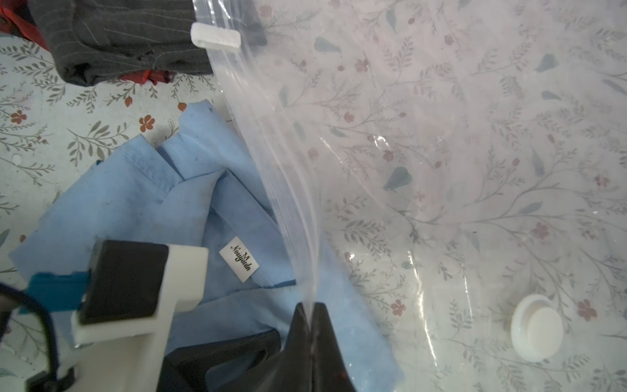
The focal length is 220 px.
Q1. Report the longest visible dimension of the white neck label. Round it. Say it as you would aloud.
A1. Three centimetres

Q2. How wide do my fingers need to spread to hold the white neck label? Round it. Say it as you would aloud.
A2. Two centimetres

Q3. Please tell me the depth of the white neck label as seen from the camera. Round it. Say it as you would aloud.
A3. Seventeen centimetres

